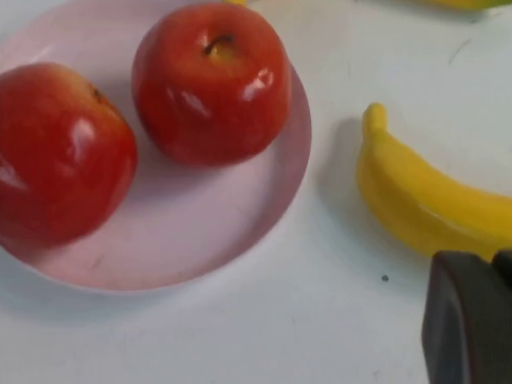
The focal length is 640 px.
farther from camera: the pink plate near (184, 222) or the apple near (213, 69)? The pink plate
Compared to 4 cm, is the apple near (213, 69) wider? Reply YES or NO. YES
